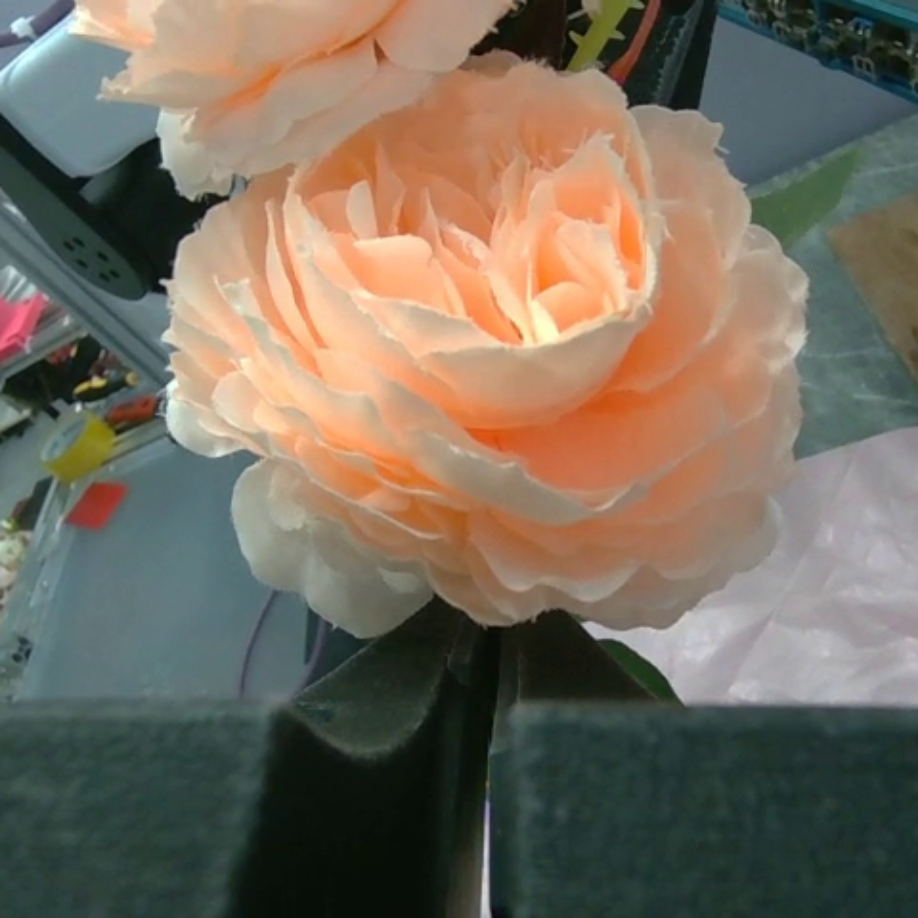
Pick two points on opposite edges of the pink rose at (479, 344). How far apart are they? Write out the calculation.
Real size ≈ 7.8 cm
Endpoints: (174, 354), (803, 334)
Size in pixels = √((803 − 174)² + (354 − 334)²) = 629 px
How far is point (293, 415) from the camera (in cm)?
9.2
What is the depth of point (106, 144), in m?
0.382
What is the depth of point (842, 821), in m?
0.030
